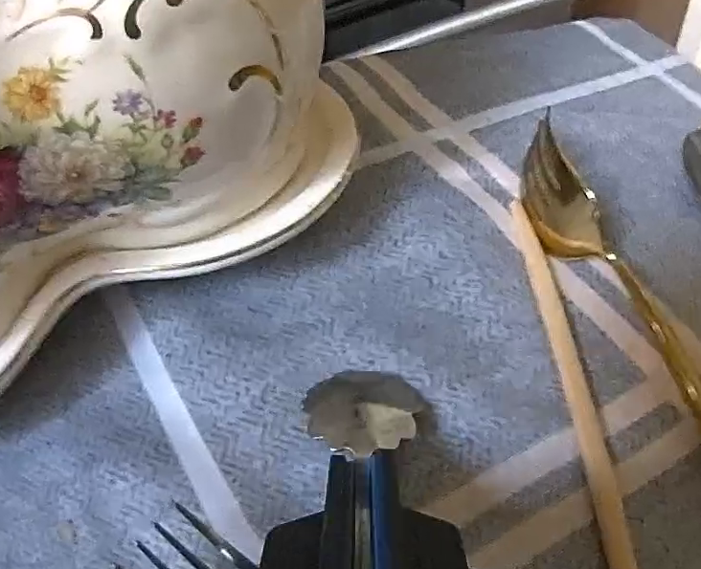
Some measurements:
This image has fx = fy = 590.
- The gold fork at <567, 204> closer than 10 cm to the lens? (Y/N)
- N
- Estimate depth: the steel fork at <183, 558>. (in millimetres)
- Somewhere near 117 mm.
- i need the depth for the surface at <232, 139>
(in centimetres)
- 12.2 cm from the camera.
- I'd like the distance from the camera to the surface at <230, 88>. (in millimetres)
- Roughly 111 mm.
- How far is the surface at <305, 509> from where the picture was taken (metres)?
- Depth: 0.124 m.
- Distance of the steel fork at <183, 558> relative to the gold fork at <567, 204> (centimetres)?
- My estimate is 14.0 cm.
